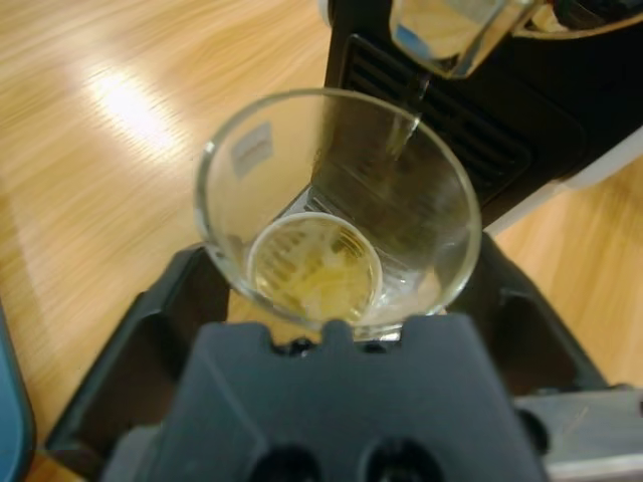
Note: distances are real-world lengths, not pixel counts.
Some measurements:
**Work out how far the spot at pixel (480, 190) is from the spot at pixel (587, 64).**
Approx. 1.8 inches.

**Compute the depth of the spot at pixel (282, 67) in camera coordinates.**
Approx. 9.4 inches.

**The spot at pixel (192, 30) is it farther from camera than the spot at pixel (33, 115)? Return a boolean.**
True

